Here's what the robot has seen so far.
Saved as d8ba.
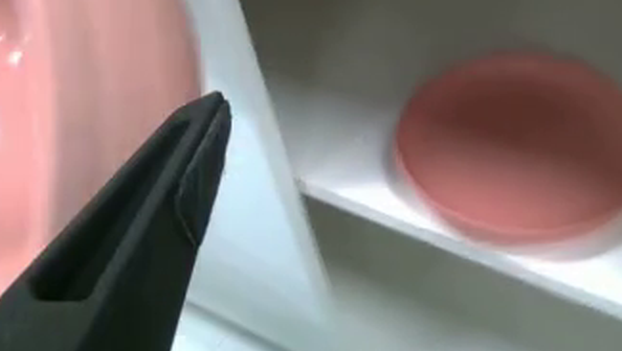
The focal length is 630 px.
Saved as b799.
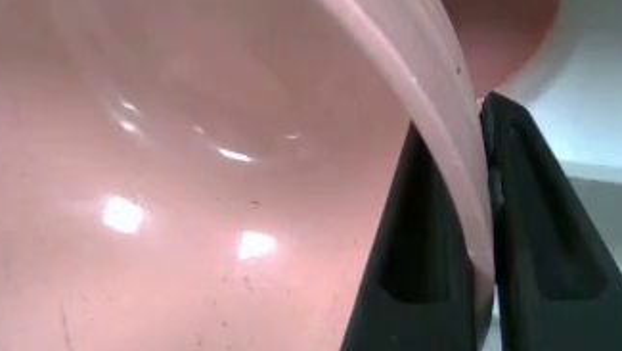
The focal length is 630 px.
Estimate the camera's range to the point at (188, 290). 16.3 cm
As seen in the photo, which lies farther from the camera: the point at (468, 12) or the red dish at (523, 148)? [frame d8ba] the point at (468, 12)
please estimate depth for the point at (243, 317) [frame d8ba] 65.3 cm
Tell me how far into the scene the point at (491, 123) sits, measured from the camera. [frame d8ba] 39.1 cm
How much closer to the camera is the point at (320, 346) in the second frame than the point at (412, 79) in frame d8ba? 30.5 cm
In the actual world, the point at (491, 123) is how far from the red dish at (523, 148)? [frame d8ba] 2.9 cm
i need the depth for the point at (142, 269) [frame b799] 16.4 cm
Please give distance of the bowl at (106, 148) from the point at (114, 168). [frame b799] 0.5 cm
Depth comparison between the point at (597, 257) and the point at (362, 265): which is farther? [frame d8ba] the point at (362, 265)
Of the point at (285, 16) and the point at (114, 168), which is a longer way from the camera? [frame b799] the point at (114, 168)
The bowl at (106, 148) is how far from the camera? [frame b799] 16.3 cm
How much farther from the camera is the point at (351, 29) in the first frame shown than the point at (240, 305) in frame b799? 34.4 cm
